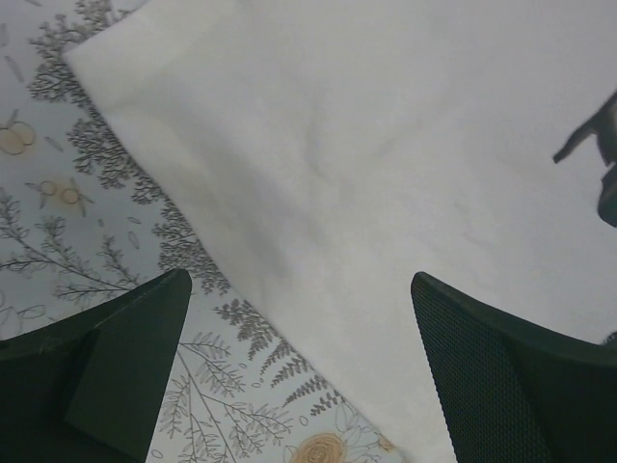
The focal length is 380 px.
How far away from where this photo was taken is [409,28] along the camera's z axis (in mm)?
194

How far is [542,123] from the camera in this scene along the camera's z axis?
0.784 ft

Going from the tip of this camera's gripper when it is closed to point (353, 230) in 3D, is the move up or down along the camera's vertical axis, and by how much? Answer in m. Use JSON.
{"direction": "up", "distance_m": 0.021}

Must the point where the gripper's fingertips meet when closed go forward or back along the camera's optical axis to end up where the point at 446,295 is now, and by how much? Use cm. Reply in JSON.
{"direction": "back", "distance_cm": 3.6}

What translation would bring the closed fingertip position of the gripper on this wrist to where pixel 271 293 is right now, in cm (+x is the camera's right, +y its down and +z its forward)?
(-1.5, 1.5, 6.2)

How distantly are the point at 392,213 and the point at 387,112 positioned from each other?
5.7 cm

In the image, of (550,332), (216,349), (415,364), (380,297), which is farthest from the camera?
(415,364)

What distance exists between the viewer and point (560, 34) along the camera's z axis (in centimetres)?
22.5

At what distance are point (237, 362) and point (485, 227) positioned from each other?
179 millimetres

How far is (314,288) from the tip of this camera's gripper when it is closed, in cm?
7.2

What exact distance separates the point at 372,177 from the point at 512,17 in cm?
12.1

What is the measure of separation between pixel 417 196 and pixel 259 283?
106 millimetres

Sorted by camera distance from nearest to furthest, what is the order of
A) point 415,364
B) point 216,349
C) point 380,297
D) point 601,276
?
point 216,349 → point 380,297 → point 415,364 → point 601,276

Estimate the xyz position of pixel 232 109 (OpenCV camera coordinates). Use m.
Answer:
(-0.032, -0.059, 0.179)

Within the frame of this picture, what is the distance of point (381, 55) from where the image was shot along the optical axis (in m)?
0.194

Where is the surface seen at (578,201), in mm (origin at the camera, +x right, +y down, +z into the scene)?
(200, -24, 269)

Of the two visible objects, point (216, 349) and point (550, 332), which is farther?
point (216, 349)

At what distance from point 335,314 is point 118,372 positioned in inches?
5.93

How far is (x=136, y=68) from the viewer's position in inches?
6.37

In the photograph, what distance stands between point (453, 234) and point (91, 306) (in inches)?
8.31

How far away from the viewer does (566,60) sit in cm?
23.2

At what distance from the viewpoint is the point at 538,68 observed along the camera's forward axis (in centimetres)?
22.6

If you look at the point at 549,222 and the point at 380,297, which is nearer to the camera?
the point at 380,297

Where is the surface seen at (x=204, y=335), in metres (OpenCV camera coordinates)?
(-0.052, 0.055, 0.206)

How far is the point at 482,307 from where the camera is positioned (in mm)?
104

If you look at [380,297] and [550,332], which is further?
[380,297]

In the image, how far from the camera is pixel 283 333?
22.1cm
